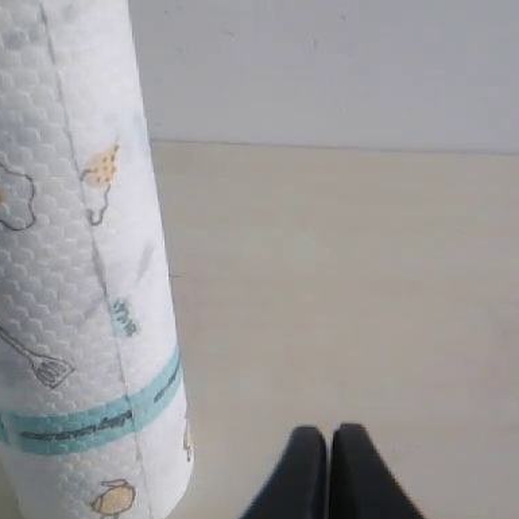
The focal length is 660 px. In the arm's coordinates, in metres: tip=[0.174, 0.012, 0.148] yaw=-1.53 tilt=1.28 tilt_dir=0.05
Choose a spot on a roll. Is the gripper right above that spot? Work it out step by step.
Roll: pixel (55, 268)
Where the gripper would land: below the image
Error right in the image ≈ -0.090 m
Error up in the image ≈ 0.103 m
Image right, in the arm's axes = (cos(yaw), sin(yaw)) = (cos(-1.53), sin(-1.53)) = (0.041, -0.999)
Image up, in the arm's axes = (-sin(yaw), cos(yaw)) = (0.999, 0.041)
Move = error right × image right + error up × image up = -0.090 × (0.041, -0.999) + 0.103 × (0.999, 0.041) = (0.099, 0.094) m
Goal = tip + move = (0.174, 0.012) + (0.099, 0.094) = (0.273, 0.106) m
Length of the move = √(0.099² + 0.094²) = 0.137 m
Lined up (within 0.02 m)? 0.137 ≥ 0.02, so no
